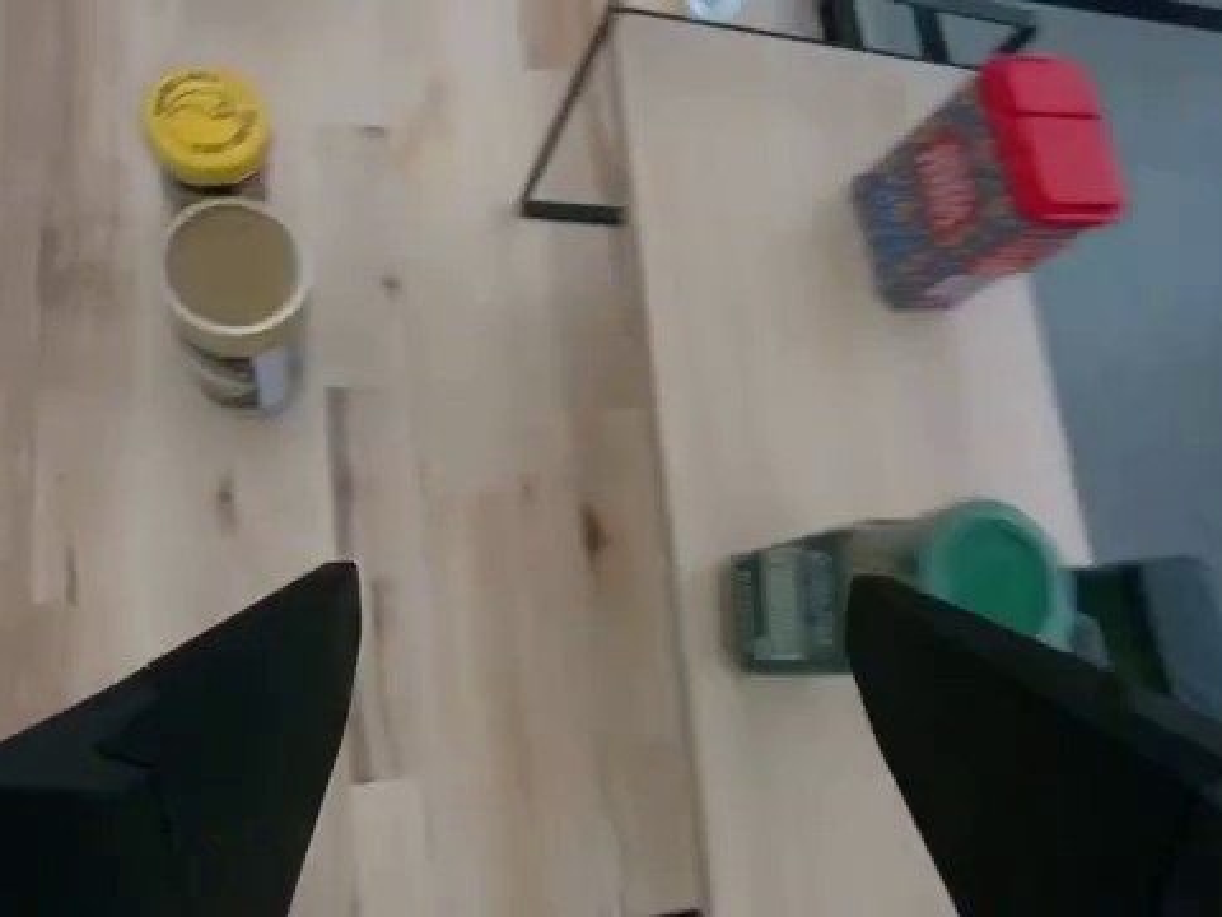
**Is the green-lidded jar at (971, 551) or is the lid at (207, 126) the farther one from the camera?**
The lid

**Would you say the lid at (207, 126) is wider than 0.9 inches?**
Yes

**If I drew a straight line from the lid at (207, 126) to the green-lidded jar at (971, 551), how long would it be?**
12.3 inches

